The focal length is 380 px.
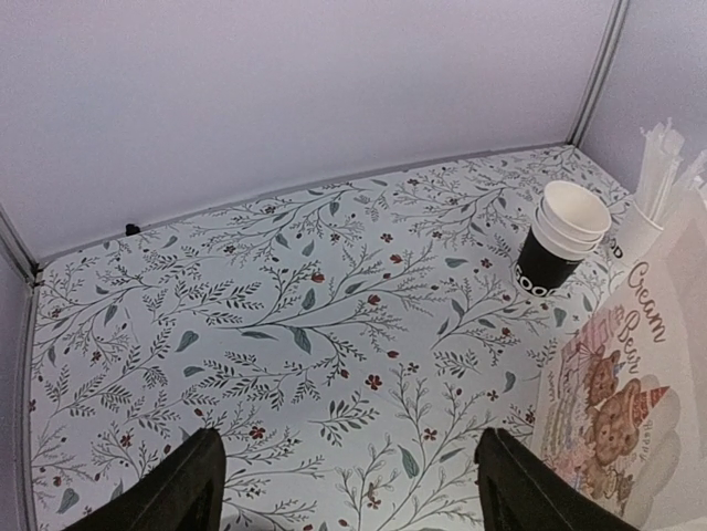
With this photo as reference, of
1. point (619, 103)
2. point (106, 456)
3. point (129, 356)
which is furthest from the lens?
point (619, 103)

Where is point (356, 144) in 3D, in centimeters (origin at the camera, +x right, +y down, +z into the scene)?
(1.0, -18.8, 59.3)

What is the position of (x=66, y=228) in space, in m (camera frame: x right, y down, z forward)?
(-0.431, -0.048, 0.460)

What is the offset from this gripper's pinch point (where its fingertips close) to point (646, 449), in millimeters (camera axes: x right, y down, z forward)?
(172, 58, 59)

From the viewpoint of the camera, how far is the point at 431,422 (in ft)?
1.126

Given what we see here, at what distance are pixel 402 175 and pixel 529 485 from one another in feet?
1.938

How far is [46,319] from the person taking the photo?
381 mm

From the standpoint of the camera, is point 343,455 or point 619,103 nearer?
point 343,455

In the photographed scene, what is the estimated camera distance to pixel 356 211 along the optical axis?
0.548m

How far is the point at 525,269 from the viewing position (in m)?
0.436

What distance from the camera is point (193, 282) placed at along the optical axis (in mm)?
442

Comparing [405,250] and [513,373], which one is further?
[405,250]

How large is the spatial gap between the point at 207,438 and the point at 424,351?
34.0 centimetres

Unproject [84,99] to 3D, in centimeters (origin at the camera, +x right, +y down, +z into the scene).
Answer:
(-32.9, -19.9, 35.7)

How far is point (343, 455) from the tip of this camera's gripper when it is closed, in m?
0.258

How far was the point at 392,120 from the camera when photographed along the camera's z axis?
58.7 cm

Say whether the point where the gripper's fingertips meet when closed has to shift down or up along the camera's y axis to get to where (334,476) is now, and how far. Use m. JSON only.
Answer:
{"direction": "down", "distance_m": 0.144}

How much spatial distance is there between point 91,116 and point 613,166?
103.3 cm

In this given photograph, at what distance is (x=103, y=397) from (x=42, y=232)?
0.298 meters

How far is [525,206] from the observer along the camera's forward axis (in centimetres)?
58.9

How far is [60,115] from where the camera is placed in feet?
1.156

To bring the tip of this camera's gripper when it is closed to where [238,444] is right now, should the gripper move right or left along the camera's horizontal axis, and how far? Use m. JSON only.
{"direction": "left", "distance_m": 0.106}

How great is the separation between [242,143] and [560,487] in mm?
535

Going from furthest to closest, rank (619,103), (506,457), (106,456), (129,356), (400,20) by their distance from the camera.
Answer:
(619,103) > (400,20) > (129,356) > (106,456) > (506,457)

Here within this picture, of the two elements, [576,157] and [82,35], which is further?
[576,157]

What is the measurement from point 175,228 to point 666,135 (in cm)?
69.1

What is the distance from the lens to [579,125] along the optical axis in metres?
0.779
